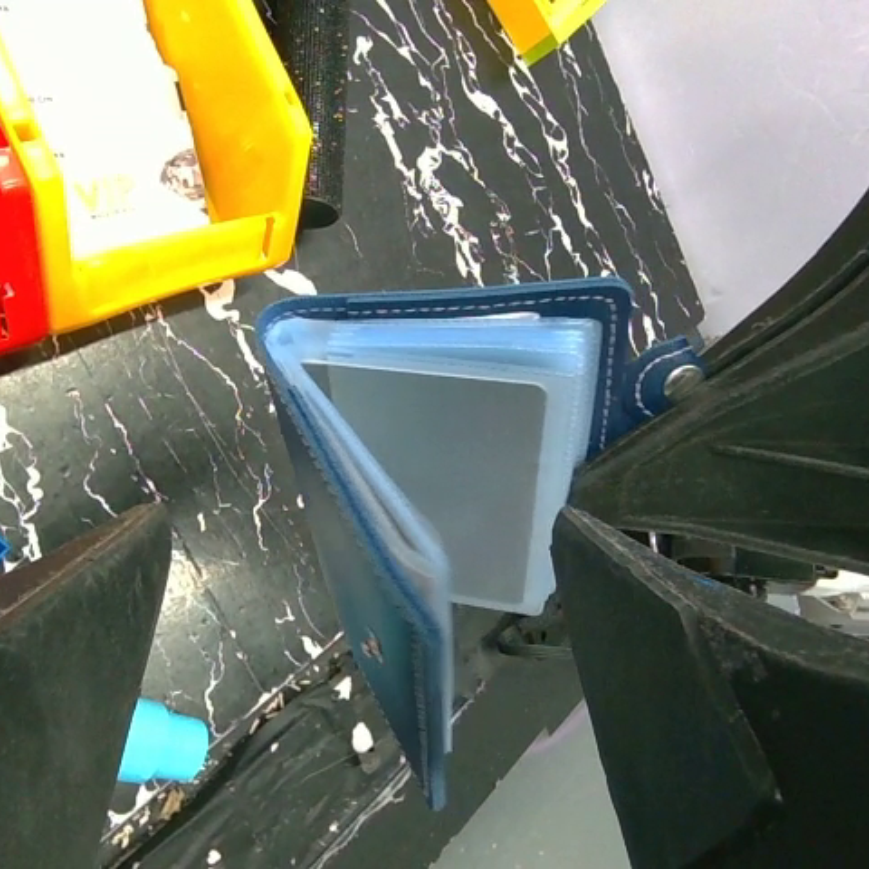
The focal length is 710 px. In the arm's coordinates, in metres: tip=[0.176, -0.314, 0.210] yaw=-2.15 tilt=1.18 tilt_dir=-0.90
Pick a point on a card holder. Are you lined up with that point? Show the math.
Card holder: at (440, 415)
Where the gripper would land, going straight down: (85, 554)
Offset right in the image ≈ 0.010 m
Offset up in the image ≈ 0.023 m
Image right, in the arm's axes = (cos(yaw), sin(yaw)) = (cos(-2.15), sin(-2.15)) = (-0.547, -0.837)
Image up, in the arm's axes = (-sin(yaw), cos(yaw)) = (0.837, -0.547)
Move = offset right * image right + offset up * image up = 0.010 * (-0.547, -0.837) + 0.023 * (0.837, -0.547) = (0.014, -0.021) m
Target = tip + move = (0.176, -0.314) + (0.014, -0.021) = (0.190, -0.335) m
Length of the move = sqrt(0.014^2 + (-0.021)^2) = 0.025 m
Lined up (within 0.02 m)? 0.025 >= 0.02, so no
